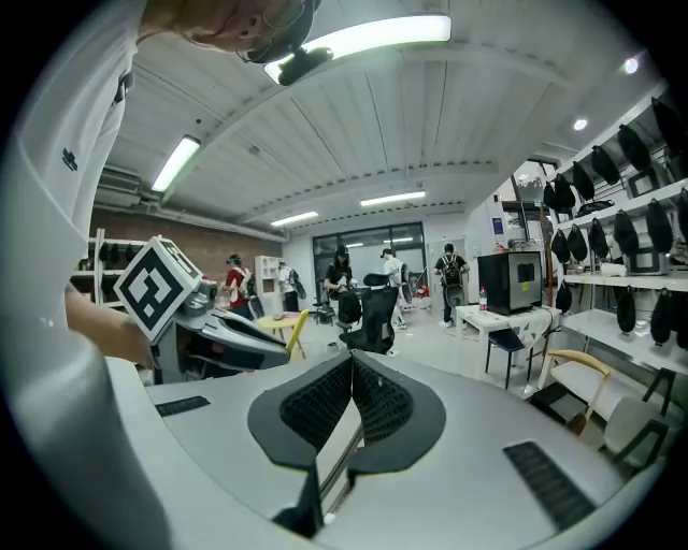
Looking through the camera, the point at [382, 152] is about 199.6 cm away.
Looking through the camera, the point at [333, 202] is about 367.5 cm away.
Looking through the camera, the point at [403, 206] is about 408.9 cm away.
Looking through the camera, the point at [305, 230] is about 512.1 cm away.
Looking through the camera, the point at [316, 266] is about 511.2 cm away.
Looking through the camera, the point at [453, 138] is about 157.0 cm away.
